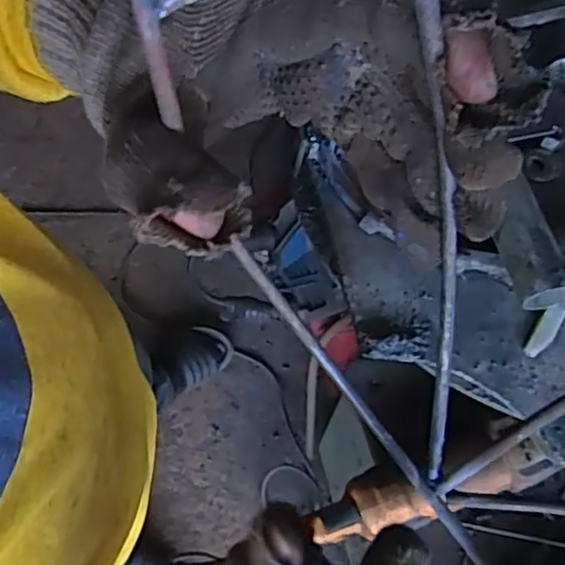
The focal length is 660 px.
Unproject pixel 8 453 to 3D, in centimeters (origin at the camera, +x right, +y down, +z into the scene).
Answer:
(-9.8, 6.1, 23.2)

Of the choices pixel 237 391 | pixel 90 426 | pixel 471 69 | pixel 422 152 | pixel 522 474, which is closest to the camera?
pixel 471 69

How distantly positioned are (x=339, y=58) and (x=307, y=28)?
0.03 m

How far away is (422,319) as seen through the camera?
0.43m

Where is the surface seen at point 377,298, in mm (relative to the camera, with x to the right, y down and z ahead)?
(60, 10, 436)

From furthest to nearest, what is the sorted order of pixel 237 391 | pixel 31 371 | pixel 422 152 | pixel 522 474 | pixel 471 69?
pixel 237 391 > pixel 522 474 > pixel 31 371 > pixel 422 152 > pixel 471 69

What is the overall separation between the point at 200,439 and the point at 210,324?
213mm

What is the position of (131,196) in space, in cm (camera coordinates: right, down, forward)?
(-4.1, -2.3, 17.4)

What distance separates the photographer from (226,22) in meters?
0.18

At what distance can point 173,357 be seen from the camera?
1232mm

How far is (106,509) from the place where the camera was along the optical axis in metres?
0.28

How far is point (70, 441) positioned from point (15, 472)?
0.03 meters

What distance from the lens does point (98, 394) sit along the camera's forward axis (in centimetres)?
28.5

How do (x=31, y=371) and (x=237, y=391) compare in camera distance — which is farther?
(x=237, y=391)

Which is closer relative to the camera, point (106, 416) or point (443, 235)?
point (443, 235)

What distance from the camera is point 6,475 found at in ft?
0.76

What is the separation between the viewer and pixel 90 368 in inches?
11.12

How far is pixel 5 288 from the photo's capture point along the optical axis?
0.25 m

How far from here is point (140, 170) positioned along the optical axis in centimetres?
16.9

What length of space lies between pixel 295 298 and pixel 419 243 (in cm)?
72.9

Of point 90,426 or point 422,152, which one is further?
point 90,426

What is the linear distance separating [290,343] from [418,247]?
3.439 feet

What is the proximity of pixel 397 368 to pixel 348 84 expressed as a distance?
0.57 meters
